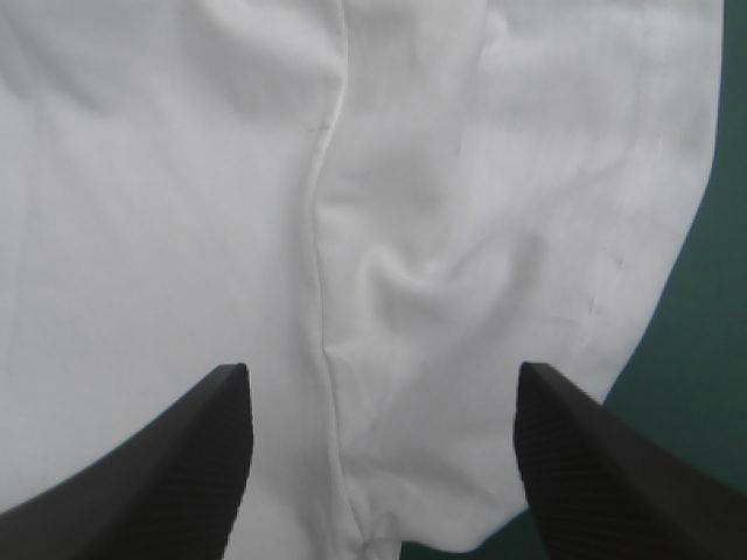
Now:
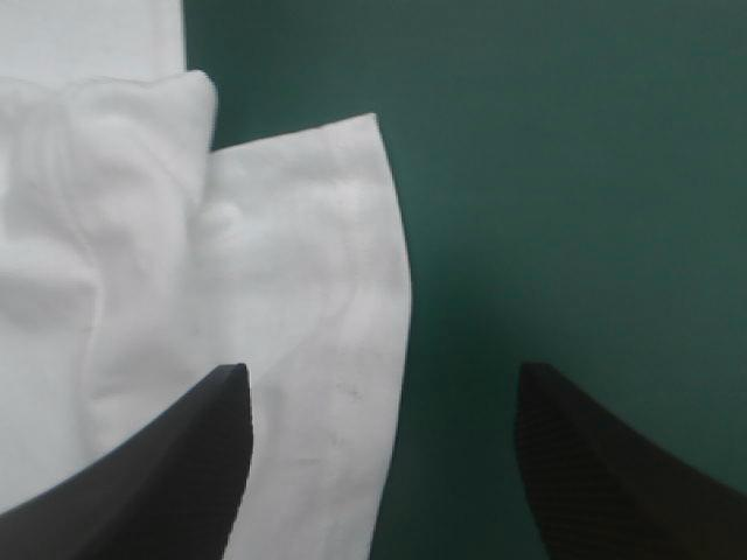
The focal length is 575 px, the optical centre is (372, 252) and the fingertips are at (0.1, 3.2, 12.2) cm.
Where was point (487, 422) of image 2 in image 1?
out of view
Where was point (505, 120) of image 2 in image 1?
out of view
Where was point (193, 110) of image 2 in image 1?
out of view
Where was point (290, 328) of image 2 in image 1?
[541, 174]
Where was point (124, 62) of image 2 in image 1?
out of view
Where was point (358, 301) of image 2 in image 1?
[640, 159]
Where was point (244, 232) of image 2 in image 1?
[514, 51]
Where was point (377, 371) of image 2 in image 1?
[650, 243]
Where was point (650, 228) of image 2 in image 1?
out of view
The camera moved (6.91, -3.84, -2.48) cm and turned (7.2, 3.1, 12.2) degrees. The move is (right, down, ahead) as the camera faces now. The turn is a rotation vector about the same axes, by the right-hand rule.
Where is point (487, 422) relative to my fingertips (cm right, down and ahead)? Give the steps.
In image 1: out of view, so can't triangulate
Depth by eye ≈ 19.4 cm
Right of the camera = (x - centre x) · depth / focal length = (487 - 372) · 19.4 / 575 = 3.9 cm
Down from the camera = (y - centre y) · depth / focal length = (422 - 252) · 19.4 / 575 = 5.7 cm
From the fingertips = (right, down, depth) - fingertips = (3.9, 5.7, 19.4) - (0.1, 3.2, 12.2) = (3.8, 2.5, 7.2) cm
Between the fingers? no
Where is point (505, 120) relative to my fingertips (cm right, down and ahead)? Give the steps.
In image 1: out of view, so can't triangulate
Depth by eye ≈ 20.0 cm
Right of the camera = (x - centre x) · depth / focal length = (505 - 372) · 20.0 / 575 = 4.6 cm
Down from the camera = (y - centre y) · depth / focal length = (120 - 252) · 20.0 / 575 = -4.6 cm
From the fingertips = (right, down, depth) - fingertips = (4.6, -4.6, 20.0) - (0.1, 3.2, 12.2) = (4.5, -7.8, 7.8) cm
Between the fingers? no
